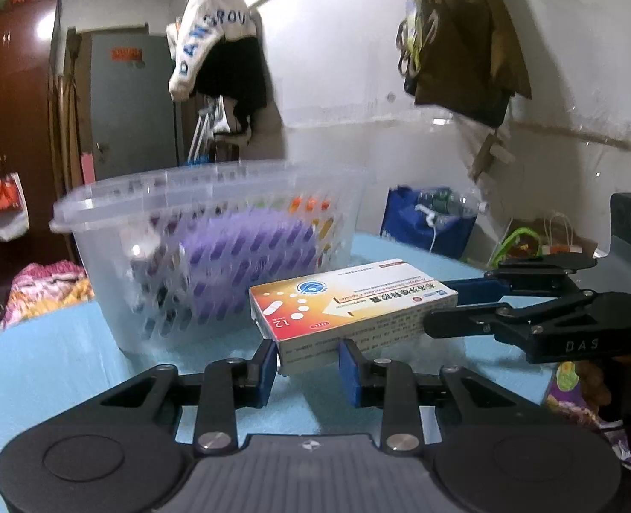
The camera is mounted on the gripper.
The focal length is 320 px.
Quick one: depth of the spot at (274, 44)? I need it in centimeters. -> Around 122.3 cm.
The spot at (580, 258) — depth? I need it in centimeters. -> 18.8 cm or so.
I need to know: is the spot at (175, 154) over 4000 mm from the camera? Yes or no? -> No
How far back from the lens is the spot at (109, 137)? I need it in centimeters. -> Depth: 201.5 cm.
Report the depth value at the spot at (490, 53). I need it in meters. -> About 0.497 m from the camera.
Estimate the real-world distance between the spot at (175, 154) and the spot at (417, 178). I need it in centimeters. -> The distance is about 229.8 cm.
